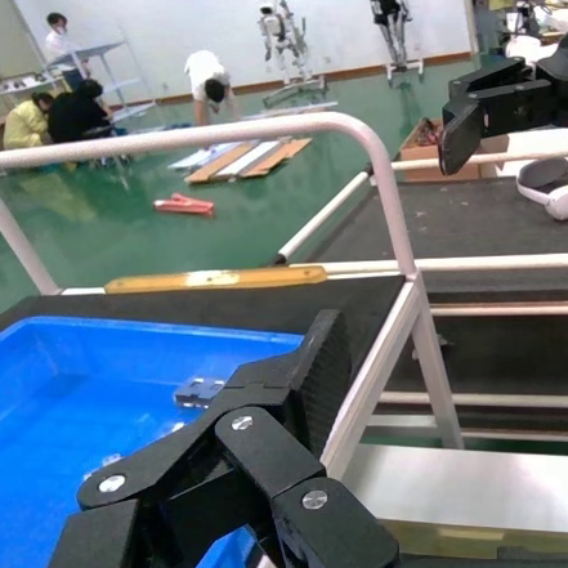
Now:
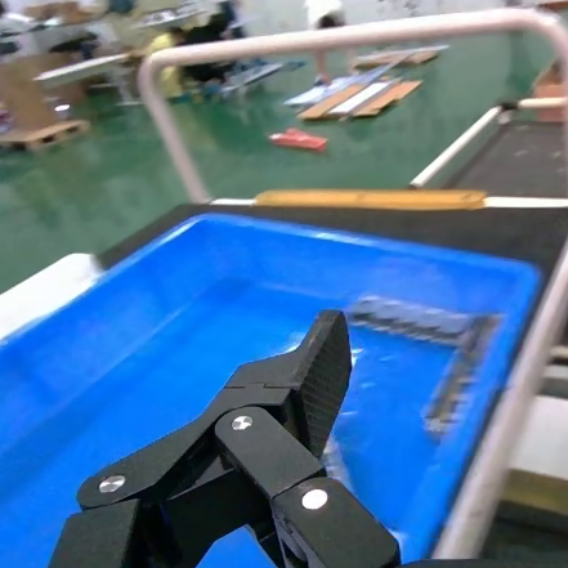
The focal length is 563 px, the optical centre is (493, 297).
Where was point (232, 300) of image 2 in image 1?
[67, 395]
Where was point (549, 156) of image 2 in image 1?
[414, 215]
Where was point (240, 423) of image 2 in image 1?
on the gripper
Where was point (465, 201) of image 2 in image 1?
[307, 276]
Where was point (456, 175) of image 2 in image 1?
[326, 240]
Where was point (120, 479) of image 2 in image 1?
on the gripper
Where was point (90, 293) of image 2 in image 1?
out of view
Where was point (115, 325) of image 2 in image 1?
out of view
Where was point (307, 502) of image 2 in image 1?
on the gripper
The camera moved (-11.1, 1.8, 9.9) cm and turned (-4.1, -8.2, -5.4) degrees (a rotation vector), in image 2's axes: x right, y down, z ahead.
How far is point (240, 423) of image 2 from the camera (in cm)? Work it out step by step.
Match in image 1: it moves with the camera, so can't triangulate
Estimated depth ~ 10.5 cm
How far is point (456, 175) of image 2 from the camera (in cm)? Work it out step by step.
Match in image 1: (326, 240)
Lens distortion: small
Corrected for the turn = (326, 240) rotated by (4.1, 8.2, 5.4) degrees = (417, 190)
Parallax in x = 417 - 456 = -39 px
Pixels from centre = 417 - 493 = -76 px
Depth = (focal length * move right - pixels from centre * move ahead) / parallax = (563 * (-11.1) - (-76) * 9.9) / (-39) = (-6249.3 - (-752.4)) / (-39) = -5496.9 / (-39) = 140.9 cm
